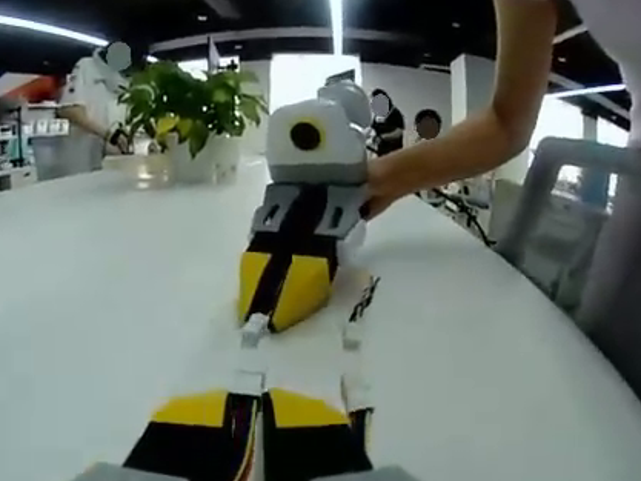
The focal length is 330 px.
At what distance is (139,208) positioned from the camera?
0.455 meters

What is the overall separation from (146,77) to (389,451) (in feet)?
2.758

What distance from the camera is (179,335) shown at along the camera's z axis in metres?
0.160

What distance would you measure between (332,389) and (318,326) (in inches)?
2.16

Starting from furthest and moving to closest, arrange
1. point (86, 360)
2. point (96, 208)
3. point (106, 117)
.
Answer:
1. point (106, 117)
2. point (96, 208)
3. point (86, 360)

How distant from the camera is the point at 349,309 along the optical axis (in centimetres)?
21.1

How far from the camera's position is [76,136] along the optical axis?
3.733 feet

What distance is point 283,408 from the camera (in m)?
0.092

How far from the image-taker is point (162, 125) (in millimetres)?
612

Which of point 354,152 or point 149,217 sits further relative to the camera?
point 149,217

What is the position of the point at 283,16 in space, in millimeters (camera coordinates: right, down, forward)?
(-386, -3420, 4076)

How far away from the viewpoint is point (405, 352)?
16.7 centimetres

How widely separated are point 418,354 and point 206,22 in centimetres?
556.2

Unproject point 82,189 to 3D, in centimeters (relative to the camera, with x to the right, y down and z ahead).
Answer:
(-58.8, -13.1, 64.3)

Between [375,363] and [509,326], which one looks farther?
[509,326]

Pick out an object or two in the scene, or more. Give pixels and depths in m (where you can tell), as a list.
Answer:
- wired cable (246,431)
- spare cable (357,308)
- white plug (255,326): 0.167 m

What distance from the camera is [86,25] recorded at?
3167 millimetres

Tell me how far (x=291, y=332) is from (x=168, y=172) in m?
0.650
